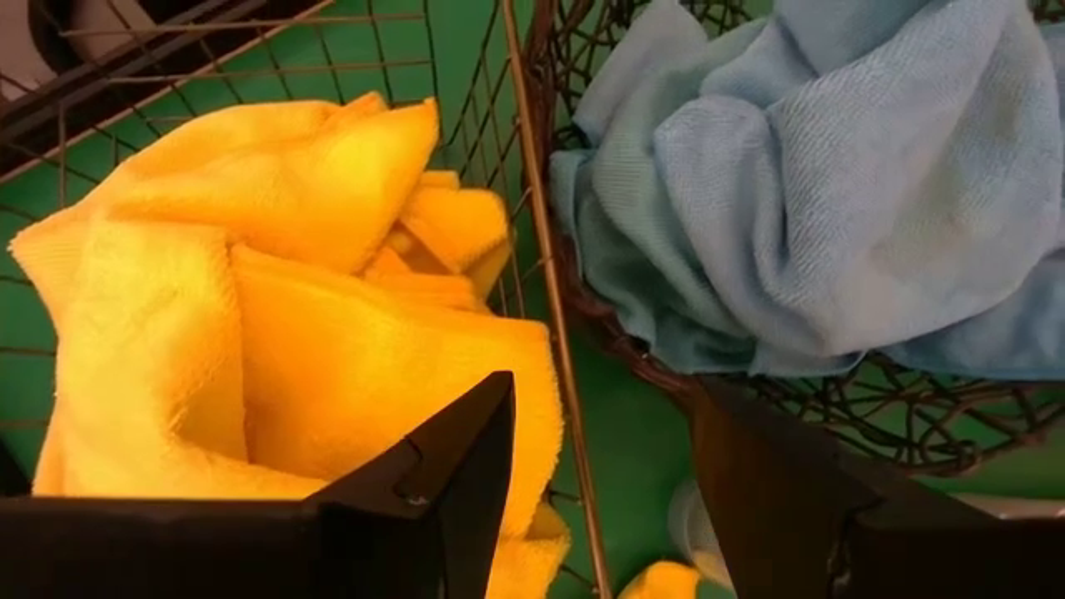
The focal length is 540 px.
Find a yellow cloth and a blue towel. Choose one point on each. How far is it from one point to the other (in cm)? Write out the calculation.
Yellow cloth: pixel (263, 275), depth ≈ 15.9 cm
Blue towel: pixel (807, 200), depth ≈ 19.4 cm
Offset in the image plane ≈ 18.1 cm
Depth offset = 19.4 − 15.9 = 3.5 cm
Total distance = √(offset in the image plane² + depth offset²) = √(18.1² + 3.5²) = 18.4 cm
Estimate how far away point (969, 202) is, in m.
0.211
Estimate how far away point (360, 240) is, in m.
0.196
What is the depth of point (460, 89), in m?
0.344
